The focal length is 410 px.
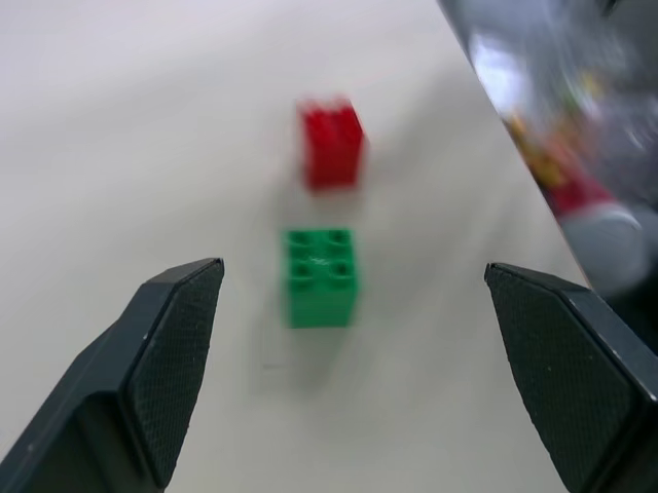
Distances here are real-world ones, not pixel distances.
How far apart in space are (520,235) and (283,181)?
142 mm

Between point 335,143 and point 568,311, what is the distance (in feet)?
0.563

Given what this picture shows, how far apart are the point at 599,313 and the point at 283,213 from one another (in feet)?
0.606

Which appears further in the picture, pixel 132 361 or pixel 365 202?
pixel 365 202

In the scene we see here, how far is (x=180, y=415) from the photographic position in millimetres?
74

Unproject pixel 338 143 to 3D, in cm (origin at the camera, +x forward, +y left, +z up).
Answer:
(22.4, -0.5, 5.8)

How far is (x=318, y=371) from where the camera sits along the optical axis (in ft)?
0.588

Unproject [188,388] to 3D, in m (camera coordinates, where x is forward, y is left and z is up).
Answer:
(0.078, 0.027, -0.027)

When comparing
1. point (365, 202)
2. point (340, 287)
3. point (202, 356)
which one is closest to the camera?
point (202, 356)

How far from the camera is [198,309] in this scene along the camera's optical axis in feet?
0.282

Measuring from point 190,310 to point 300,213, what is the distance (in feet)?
0.521

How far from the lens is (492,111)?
11.43 inches

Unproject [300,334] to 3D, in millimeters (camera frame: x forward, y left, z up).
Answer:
(190, 13, -41)

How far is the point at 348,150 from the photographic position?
0.749 feet

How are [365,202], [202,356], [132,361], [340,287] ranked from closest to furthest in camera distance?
[132,361] < [202,356] < [340,287] < [365,202]

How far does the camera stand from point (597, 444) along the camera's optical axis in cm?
6.4

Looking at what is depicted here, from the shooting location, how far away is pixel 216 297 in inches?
3.98

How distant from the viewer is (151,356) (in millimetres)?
63

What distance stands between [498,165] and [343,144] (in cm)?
10.6

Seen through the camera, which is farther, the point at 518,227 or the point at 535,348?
the point at 518,227

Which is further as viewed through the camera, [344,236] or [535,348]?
[344,236]

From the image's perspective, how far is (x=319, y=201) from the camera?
24.0 centimetres
